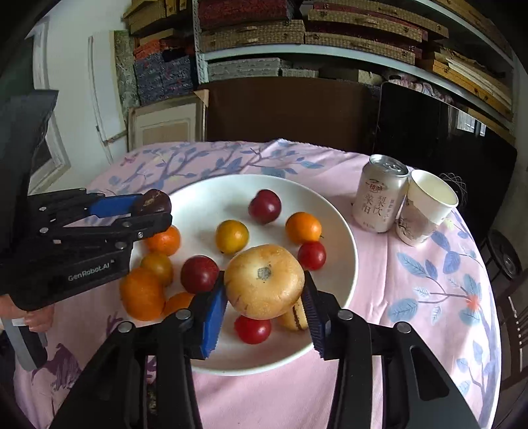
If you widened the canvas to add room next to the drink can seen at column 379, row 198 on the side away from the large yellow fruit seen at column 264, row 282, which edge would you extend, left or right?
Right
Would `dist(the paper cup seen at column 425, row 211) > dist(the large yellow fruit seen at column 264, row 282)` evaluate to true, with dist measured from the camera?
Yes
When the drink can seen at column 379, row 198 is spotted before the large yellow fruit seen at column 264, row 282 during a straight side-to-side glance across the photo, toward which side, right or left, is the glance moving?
Left
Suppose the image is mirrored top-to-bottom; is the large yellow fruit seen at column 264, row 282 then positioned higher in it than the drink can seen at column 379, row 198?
Yes
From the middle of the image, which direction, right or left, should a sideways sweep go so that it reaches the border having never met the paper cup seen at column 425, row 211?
Left
